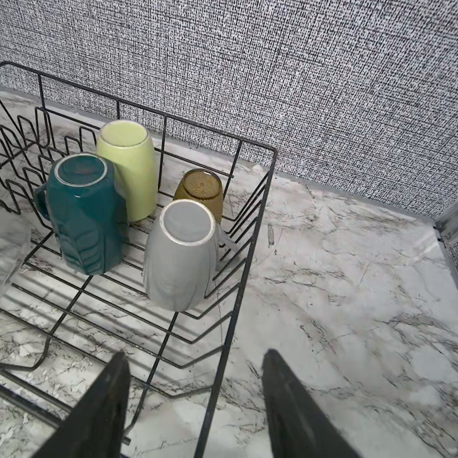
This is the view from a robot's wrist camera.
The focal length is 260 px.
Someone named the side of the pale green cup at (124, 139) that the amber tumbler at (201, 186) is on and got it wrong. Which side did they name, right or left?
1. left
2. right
1
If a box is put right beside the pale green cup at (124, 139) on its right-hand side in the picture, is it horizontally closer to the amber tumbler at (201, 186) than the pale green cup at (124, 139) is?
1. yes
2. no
1
